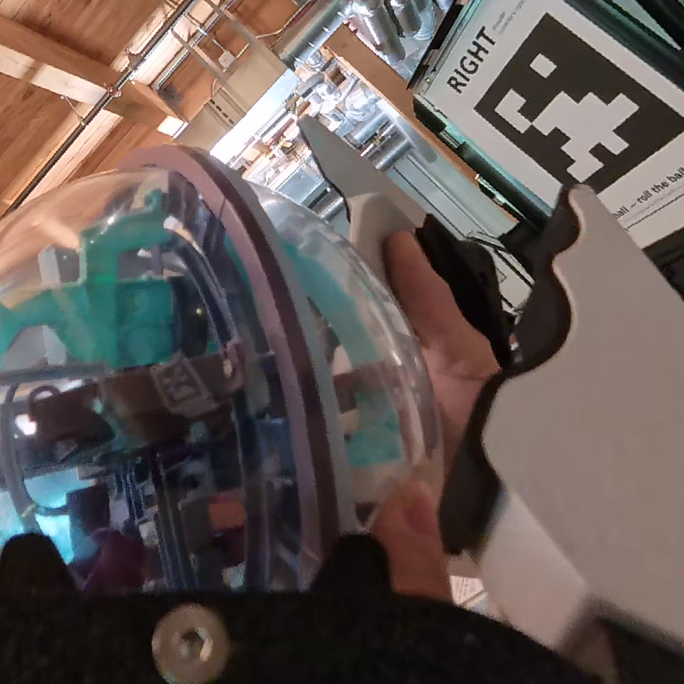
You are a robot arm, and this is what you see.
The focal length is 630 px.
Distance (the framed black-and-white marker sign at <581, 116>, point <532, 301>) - 0.596 meters
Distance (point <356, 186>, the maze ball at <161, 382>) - 0.137 meters
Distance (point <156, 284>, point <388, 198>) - 0.127 meters
